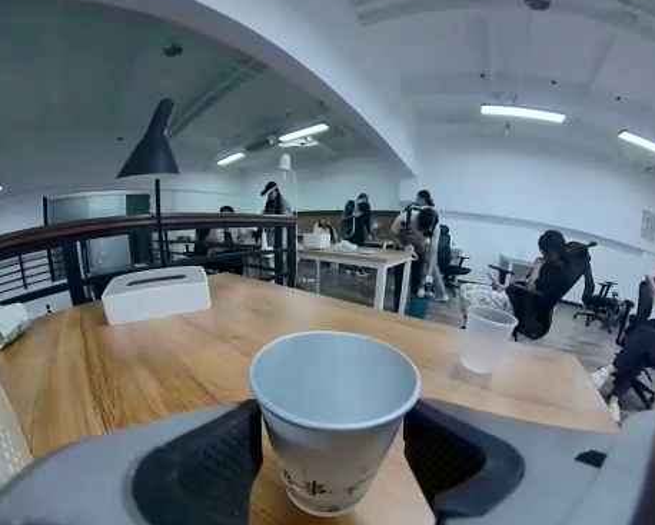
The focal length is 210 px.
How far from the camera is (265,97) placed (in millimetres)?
3408

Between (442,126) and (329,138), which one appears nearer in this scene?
(442,126)

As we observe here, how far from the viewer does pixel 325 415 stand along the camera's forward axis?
9.7 cm

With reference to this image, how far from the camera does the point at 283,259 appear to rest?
1670 mm

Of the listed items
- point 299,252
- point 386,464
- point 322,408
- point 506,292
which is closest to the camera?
point 322,408

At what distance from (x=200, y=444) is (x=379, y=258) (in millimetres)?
1460

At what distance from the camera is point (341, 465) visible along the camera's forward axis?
0.182 feet

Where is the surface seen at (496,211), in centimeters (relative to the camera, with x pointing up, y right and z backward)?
(103.8, 308.5, -336.6)

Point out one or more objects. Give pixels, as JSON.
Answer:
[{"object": "railing", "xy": [90, 239]}, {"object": "paper cup", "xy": [332, 419]}]

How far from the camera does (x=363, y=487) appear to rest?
2.52 inches

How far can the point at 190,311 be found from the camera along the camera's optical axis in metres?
0.392

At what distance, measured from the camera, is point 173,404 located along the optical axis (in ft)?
0.527

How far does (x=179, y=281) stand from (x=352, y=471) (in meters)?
0.468

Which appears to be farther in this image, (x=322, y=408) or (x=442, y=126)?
(x=442, y=126)

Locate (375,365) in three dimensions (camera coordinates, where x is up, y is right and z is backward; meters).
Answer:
(-0.050, 0.024, -0.095)

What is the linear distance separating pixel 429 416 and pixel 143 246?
6396 millimetres

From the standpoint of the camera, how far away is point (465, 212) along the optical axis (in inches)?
144.56

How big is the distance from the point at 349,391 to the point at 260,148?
18.831 feet
